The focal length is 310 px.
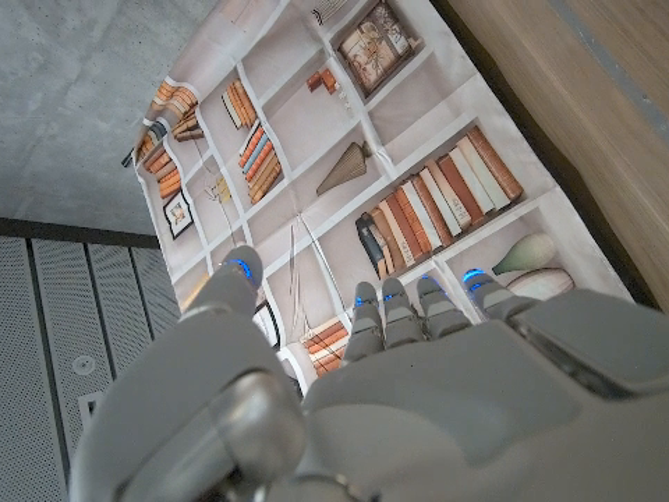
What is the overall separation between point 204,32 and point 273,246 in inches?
21.22

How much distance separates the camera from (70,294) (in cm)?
123.0

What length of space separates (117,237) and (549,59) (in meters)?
1.778

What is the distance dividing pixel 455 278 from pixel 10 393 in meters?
1.380

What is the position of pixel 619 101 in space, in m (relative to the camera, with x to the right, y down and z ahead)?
(0.252, -0.121, 0.290)

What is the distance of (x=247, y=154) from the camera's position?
2.493 ft

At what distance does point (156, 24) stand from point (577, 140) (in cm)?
106.1

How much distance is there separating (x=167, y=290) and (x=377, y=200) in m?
1.412

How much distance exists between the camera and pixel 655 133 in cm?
27.0

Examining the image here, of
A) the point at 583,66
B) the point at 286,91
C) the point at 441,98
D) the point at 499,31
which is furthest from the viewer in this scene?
the point at 286,91

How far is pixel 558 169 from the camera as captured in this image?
47.6 cm

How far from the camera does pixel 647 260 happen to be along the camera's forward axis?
0.393m

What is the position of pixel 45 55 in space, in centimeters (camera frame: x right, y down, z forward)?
(-78.9, -48.8, 83.5)

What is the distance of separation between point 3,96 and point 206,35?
2.079 feet

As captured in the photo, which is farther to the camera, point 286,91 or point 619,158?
point 286,91

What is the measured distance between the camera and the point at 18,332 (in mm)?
1041

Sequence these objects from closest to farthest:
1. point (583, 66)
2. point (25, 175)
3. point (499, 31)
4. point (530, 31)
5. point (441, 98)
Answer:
point (583, 66)
point (530, 31)
point (499, 31)
point (441, 98)
point (25, 175)

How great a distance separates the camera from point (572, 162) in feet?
1.459

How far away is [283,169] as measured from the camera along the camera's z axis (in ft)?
2.342

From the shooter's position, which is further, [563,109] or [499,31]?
[499,31]

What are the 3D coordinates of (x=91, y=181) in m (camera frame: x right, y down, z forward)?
(-0.988, -0.255, 1.228)

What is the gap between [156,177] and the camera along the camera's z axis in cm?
91.9

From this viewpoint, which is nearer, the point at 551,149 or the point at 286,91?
the point at 551,149
